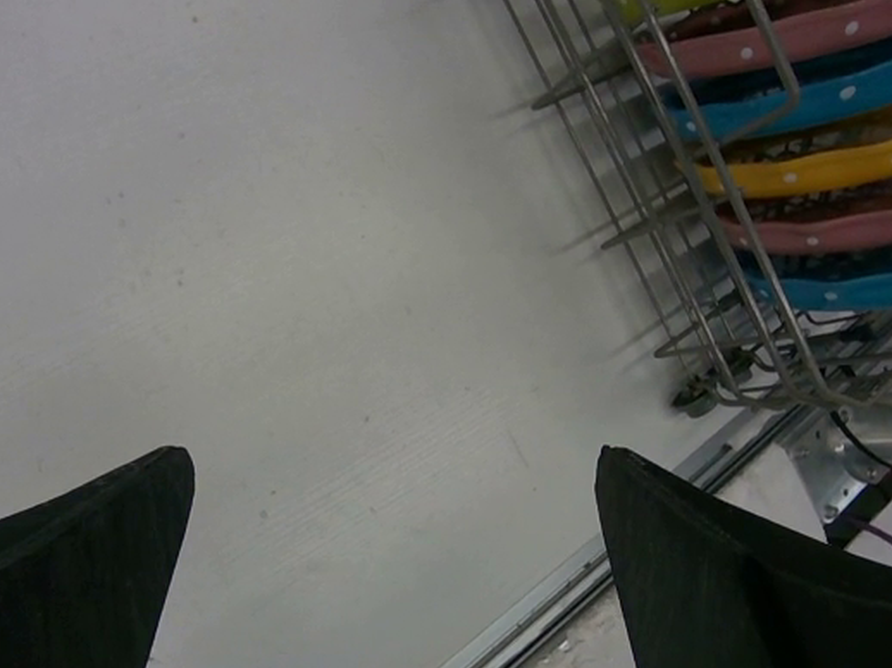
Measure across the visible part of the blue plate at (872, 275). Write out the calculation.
True span ~ 3.5 cm
Edge pixels: (869, 252), (878, 308)
Span in the image = sqrt((878 - 869)**2 + (308 - 252)**2) = 57 px
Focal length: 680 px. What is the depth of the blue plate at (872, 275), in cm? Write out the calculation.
Depth = focal length * true span / span in the image = 680 * 3.5 / 57 = 41.8 cm
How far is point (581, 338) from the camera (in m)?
0.499
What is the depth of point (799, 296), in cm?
43.4
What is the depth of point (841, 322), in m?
0.551
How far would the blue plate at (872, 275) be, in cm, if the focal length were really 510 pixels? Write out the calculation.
Depth = focal length * true span / span in the image = 510 * 3.5 / 57 = 31.3 cm
